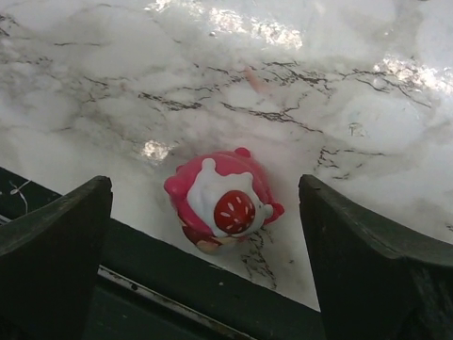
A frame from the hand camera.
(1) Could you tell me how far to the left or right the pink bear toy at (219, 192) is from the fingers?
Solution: Right: 0.6 centimetres.
